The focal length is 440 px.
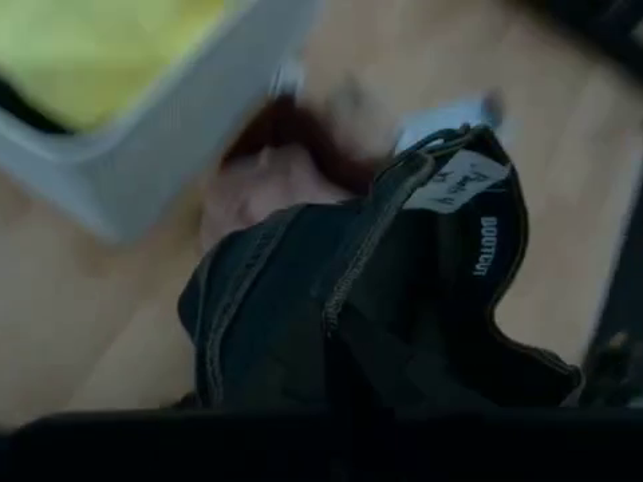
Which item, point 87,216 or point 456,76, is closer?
point 87,216

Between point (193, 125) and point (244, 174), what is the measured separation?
0.093 meters

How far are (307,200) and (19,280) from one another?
0.257 m

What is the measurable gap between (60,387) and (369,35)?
499mm

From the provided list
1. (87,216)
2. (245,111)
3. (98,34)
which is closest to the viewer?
(98,34)

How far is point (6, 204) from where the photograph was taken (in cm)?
35.9

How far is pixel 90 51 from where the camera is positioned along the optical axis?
24.2 cm

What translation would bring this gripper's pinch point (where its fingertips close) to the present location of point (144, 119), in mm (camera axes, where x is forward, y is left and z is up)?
(88, 85, 77)

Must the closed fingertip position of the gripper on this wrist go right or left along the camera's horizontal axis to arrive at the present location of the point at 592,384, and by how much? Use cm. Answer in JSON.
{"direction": "right", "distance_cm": 28.0}

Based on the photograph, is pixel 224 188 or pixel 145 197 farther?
pixel 224 188

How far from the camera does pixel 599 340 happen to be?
19.83 inches

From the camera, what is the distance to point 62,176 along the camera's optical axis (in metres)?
0.208

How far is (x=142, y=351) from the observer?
1.178 feet

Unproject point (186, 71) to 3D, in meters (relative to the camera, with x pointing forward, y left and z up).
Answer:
(0.207, 0.066, 0.083)

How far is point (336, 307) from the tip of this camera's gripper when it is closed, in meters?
0.013

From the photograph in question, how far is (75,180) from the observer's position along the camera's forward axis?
206 millimetres

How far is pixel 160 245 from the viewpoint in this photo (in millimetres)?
387

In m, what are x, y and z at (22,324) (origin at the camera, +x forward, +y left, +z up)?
(0.337, 0.246, -0.069)

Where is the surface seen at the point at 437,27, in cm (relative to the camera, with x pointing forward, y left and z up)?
(57.2, -14.9, 27.6)

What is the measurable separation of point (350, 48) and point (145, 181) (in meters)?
0.345

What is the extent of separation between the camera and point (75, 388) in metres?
0.336

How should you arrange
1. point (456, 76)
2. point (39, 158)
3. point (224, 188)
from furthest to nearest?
1. point (456, 76)
2. point (224, 188)
3. point (39, 158)

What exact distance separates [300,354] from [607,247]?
1.950 feet

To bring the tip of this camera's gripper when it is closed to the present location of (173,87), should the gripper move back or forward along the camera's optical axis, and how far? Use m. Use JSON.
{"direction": "forward", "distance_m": 0.096}

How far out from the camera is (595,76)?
2.088ft

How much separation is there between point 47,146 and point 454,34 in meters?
0.548

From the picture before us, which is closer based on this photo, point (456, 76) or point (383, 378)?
point (383, 378)
